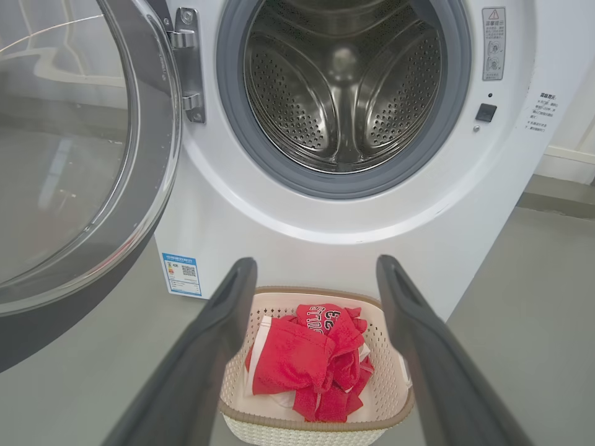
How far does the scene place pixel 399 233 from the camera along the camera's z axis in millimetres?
479

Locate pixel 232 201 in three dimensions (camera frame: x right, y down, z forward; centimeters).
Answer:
(-10.6, -3.5, 50.4)

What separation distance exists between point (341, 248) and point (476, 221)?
0.216 metres

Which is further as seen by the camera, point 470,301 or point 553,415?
point 470,301

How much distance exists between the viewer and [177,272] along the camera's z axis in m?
0.602

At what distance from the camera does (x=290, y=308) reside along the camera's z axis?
516 millimetres

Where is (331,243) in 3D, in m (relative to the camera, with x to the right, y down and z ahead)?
(0.059, 0.036, 0.513)

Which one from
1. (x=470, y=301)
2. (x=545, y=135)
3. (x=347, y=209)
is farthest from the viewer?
(x=470, y=301)

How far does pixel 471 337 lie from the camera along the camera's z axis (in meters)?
0.620

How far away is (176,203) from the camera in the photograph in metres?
0.515

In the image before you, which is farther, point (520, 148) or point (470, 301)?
point (470, 301)

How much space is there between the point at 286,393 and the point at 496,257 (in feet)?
2.519

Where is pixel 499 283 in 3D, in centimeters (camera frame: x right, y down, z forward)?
(56.6, 16.9, 79.0)

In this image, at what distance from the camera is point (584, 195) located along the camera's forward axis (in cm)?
119.1

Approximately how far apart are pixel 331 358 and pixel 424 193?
0.990 feet

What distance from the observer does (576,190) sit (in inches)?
47.16

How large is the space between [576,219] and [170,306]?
146.0 centimetres

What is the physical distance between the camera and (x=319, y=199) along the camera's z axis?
501 mm

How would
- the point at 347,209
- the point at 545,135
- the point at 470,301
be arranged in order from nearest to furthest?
the point at 545,135
the point at 347,209
the point at 470,301

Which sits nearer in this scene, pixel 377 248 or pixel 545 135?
pixel 545 135

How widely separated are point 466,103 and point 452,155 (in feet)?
0.228

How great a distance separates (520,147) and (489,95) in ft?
0.266

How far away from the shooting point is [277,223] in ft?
1.715
